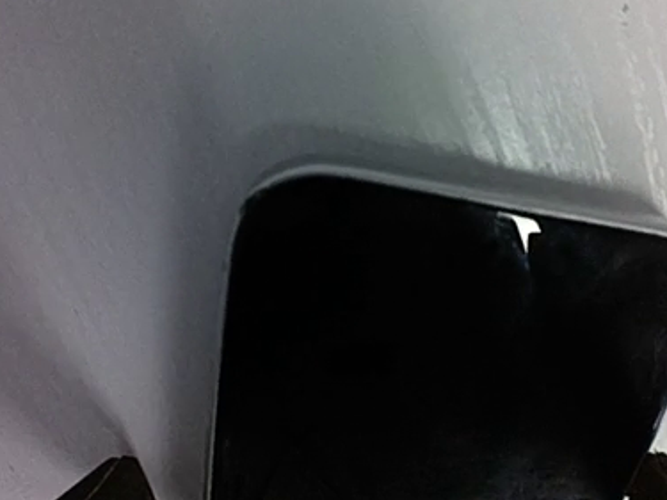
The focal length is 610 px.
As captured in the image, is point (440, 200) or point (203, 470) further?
point (203, 470)

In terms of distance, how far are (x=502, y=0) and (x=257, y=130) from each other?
0.123 feet

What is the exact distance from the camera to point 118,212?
0.08m

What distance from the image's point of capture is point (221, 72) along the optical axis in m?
0.08

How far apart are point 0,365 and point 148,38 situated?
0.06 meters

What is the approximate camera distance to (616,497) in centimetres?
9.7

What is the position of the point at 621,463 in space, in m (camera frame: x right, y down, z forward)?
(0.049, 0.039, 0.094)

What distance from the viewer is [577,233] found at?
0.08 meters

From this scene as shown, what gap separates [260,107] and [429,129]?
0.075 feet

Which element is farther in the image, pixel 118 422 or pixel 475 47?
pixel 118 422

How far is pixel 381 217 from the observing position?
8.0cm

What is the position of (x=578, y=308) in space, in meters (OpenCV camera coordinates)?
(0.036, 0.009, 0.084)

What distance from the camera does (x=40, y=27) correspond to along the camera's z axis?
7.5cm

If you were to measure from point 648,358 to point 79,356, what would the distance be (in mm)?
91

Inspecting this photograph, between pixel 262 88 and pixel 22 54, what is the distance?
0.04 m

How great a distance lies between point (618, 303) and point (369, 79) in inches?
1.94

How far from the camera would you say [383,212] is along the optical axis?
80mm

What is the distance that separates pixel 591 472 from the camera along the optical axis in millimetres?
94

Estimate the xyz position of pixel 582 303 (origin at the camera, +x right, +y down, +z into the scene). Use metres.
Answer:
(0.036, 0.008, 0.084)

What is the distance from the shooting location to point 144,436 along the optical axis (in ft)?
0.32
